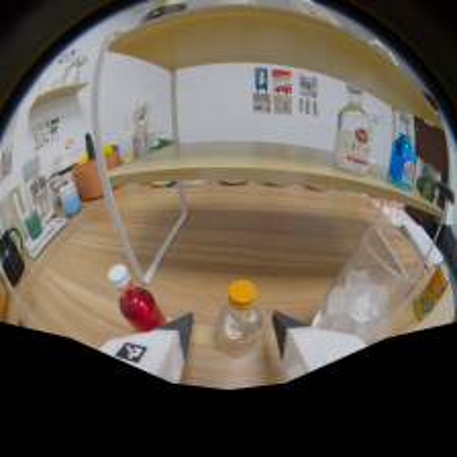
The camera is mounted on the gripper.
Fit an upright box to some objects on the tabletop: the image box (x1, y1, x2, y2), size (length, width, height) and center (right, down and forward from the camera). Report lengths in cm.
- clear bottle with orange cap: [218, 280, 263, 357], [3.4, 2.8, 9.7], [0.9, 8.5, 12.8] cm
- red liquid bottle: [108, 265, 165, 333], [3.6, 2.6, 9.7], [-8.0, 7.9, 13.8] cm

